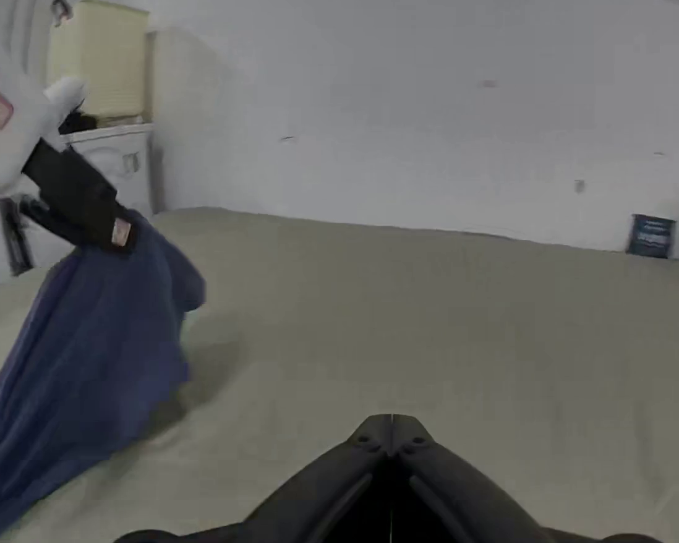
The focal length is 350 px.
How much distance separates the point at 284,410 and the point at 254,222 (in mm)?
855

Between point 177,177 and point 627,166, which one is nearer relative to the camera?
point 627,166

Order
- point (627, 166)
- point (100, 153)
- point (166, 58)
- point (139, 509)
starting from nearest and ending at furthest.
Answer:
1. point (139, 509)
2. point (627, 166)
3. point (100, 153)
4. point (166, 58)

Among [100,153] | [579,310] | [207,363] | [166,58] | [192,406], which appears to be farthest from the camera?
[166,58]

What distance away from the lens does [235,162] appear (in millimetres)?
1266

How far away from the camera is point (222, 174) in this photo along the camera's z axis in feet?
4.265

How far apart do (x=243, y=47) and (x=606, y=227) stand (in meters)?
1.418

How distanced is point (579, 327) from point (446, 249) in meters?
0.442

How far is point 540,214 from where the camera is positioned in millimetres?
982

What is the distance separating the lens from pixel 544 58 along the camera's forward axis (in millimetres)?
803

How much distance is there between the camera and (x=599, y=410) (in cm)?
31.0

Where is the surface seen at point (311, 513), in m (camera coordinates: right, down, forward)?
(-0.008, 0.050, 0.062)

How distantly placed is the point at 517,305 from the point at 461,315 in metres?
0.119

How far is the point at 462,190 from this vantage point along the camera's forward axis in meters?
1.041

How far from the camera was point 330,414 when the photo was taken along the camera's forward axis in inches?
14.10

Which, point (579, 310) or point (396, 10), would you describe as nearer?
point (579, 310)

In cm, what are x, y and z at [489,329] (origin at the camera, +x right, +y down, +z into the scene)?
(22.7, 9.1, 49.9)

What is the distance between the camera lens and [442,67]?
0.920m

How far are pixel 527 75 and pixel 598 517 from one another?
109.3cm

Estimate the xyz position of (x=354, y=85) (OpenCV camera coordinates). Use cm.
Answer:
(3.0, -59.7, 102.8)

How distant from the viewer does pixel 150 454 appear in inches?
11.67

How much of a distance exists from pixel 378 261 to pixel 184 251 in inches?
19.35

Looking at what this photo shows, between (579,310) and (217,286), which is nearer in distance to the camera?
(579,310)
